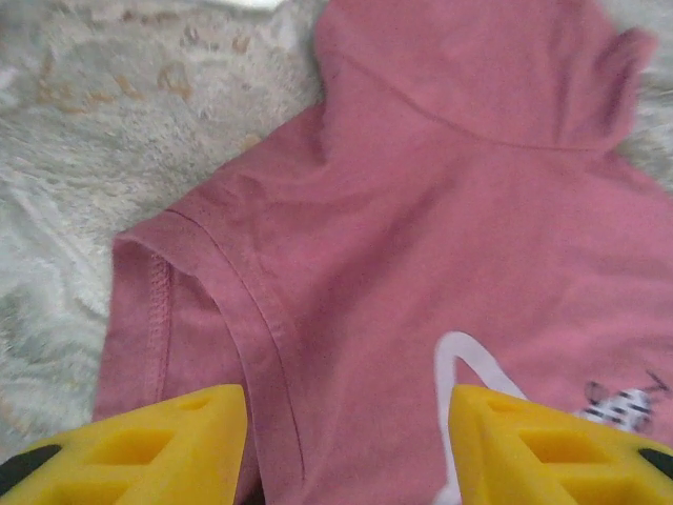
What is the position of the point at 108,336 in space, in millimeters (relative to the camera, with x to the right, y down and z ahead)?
(-90, 32, 158)

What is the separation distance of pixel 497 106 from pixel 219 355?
18.8 centimetres

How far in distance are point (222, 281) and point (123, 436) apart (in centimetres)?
9.2

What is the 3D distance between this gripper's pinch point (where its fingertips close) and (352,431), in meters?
0.10

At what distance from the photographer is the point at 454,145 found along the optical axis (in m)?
0.21

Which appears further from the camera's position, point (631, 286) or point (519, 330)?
point (631, 286)

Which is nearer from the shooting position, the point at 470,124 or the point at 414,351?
the point at 414,351

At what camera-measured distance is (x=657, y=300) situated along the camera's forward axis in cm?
24.3

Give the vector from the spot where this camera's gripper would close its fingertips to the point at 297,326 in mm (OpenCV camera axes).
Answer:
(-21, -3, 86)

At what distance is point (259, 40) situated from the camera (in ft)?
0.61

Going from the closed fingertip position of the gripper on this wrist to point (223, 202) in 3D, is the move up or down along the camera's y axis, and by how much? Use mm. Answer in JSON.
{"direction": "up", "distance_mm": 56}

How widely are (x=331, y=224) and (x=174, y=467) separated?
13.8 cm

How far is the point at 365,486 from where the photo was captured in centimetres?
18.3

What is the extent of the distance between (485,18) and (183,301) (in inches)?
8.40

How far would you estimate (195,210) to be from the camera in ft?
0.52

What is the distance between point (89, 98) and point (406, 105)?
0.14 metres

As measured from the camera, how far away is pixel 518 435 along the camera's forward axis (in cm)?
6.8

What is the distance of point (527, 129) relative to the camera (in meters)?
0.23

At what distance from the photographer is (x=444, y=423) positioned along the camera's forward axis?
0.642 ft

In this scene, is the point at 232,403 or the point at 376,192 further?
the point at 376,192

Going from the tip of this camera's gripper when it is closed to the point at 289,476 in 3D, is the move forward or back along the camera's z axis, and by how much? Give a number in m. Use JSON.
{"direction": "forward", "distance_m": 0.074}

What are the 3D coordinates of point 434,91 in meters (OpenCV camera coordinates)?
(0.048, -0.083, 0.210)

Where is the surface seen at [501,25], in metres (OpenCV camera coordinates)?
(0.088, -0.126, 0.226)

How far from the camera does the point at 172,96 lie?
17.2 cm

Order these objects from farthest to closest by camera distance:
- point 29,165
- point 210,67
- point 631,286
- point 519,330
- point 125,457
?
point 631,286 → point 519,330 → point 210,67 → point 29,165 → point 125,457

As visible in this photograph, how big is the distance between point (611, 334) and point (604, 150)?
0.11 m

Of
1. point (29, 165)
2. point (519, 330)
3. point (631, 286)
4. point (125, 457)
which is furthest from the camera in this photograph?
point (631, 286)
